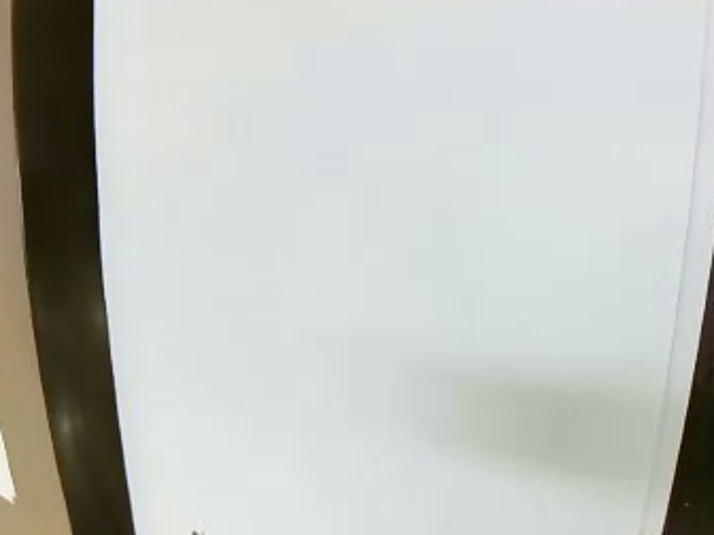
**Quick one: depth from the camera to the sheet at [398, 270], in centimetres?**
22 centimetres

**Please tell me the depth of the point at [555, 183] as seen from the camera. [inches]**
7 inches

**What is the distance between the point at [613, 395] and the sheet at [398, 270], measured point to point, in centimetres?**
7 centimetres

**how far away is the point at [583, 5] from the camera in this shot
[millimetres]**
171 millimetres

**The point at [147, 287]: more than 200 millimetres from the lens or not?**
Yes

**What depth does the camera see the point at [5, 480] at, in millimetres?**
405 millimetres

